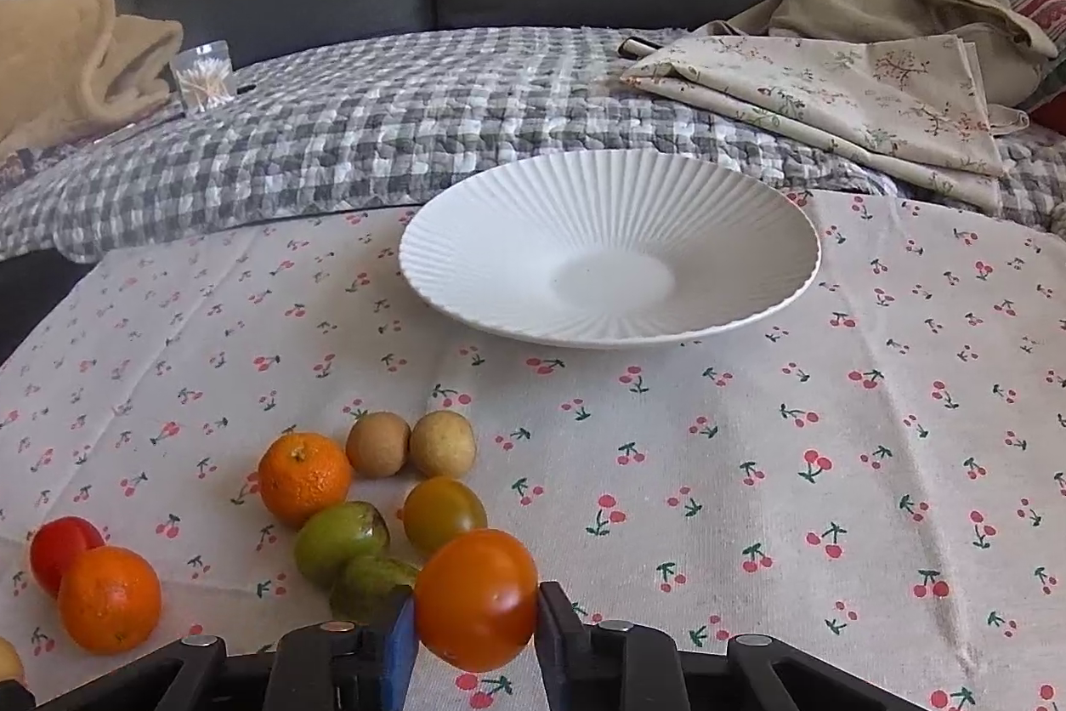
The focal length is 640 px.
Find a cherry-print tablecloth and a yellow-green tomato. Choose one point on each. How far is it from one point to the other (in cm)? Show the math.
Cherry-print tablecloth: at (859, 497), depth ~ 21.6 cm
Yellow-green tomato: at (445, 513), depth ~ 21.9 cm
Difference in the image plane ~ 16.0 cm
Depth difference = 21.9 - 21.6 = 0.3 cm
Distance = sqrt(difference in the image plane**2 + depth difference**2) = sqrt(16.0**2 + 0.3**2) = 16.0 cm
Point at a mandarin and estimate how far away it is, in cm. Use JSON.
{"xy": [303, 476], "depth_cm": 23.4}
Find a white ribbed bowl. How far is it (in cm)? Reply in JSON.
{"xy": [520, 232], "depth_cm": 36.0}
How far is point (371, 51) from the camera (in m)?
0.73
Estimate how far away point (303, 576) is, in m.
0.22
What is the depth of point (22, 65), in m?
0.77
